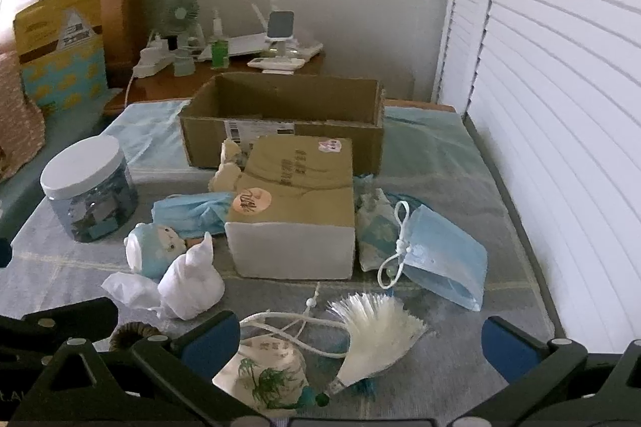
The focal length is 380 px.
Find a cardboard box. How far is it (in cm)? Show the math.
Pixel: (289, 226)
Edges: (231, 207), (354, 207)
Size in the image = 354 - 231 = 123 px
Real size ≈ 9.1 cm
Distance from the camera = focal length × real size / size in the image = 380 × 9.1 / 123 = 28.1 cm
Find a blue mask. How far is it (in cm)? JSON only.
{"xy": [194, 215], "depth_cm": 31.0}
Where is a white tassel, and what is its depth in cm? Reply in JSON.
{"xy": [381, 329], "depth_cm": 25.6}
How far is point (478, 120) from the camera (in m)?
0.546
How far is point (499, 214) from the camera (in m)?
0.374
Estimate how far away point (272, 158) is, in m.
0.317
